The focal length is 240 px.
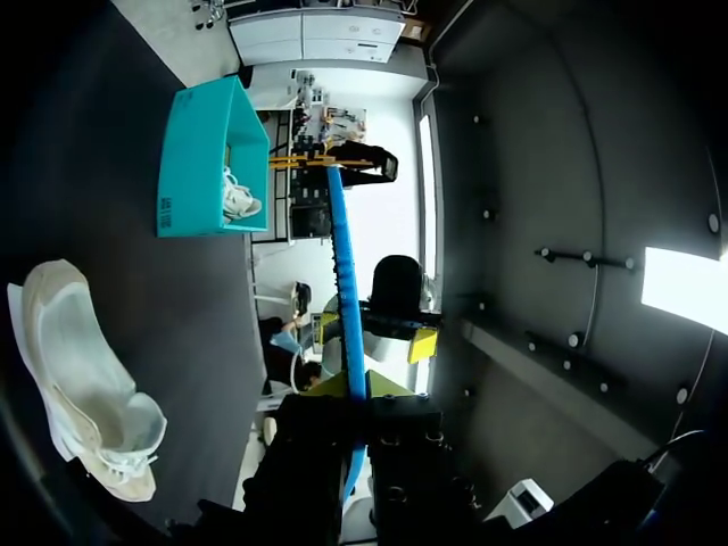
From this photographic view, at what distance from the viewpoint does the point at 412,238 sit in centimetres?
339.3

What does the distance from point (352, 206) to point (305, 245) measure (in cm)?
80.6

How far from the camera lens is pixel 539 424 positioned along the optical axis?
1.788 metres

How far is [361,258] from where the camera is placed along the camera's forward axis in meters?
3.262

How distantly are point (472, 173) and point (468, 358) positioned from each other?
2.858m

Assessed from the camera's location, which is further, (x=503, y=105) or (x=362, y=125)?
(x=362, y=125)

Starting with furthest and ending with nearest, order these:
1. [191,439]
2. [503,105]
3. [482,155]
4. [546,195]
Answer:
[482,155], [503,105], [546,195], [191,439]

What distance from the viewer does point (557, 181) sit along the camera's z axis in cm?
165.2

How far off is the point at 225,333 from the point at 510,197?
3094mm

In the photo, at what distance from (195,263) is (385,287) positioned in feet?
1.445

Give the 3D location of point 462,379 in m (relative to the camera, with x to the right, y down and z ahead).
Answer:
(1.677, 1.678, 3.525)

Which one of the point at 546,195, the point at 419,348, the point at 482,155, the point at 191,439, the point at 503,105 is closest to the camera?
the point at 419,348

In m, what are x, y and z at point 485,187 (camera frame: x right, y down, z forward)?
(1.718, -1.280, 2.868)

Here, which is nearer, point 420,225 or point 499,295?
point 499,295

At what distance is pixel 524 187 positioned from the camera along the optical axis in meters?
2.148

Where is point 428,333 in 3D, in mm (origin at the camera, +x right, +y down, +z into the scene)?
(63, 52, 218)

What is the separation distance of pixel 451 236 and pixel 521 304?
1.340m

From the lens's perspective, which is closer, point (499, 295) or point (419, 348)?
point (419, 348)

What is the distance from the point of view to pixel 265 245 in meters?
2.978

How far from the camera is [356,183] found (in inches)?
91.17

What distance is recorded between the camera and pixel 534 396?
198.0 centimetres

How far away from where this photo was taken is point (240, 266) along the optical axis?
800mm

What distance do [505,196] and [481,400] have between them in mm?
2950
